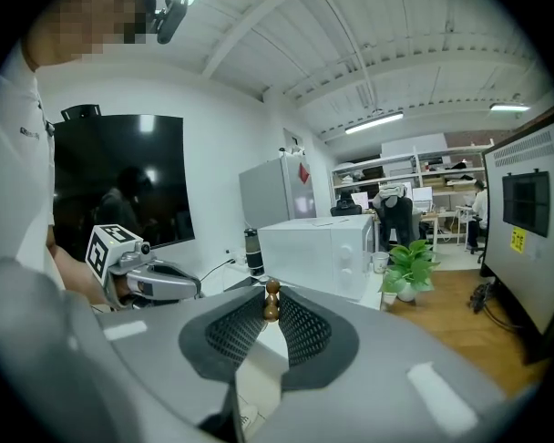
<question>Let me know the depth of pixel 384,242. In centimeters, please. Answer in a sentence.</question>
<answer>That's 160 centimeters.</answer>
<question>Roughly how far is pixel 341,144 from pixel 384,242 in the actual scene (centimeters)? Tell me briefly.</question>
<answer>Estimated: 313 centimeters.</answer>
<question>Range to pixel 234,103 (centimeters)? Answer in a sentence.</question>
<answer>I'd estimate 129 centimeters.</answer>
<question>Is pixel 213,206 more distant from the camera than 200 centimeters?</question>
<answer>No</answer>
<question>which of pixel 351,159 and pixel 341,144 does the camera see from farther away
Answer in a sentence.</question>
<answer>That would be pixel 351,159.</answer>
<question>If I'm looking through this camera, how far away is pixel 395,180 (centimeters)? Tell me briefly.</question>
<answer>Roughly 240 centimeters from the viewpoint.</answer>
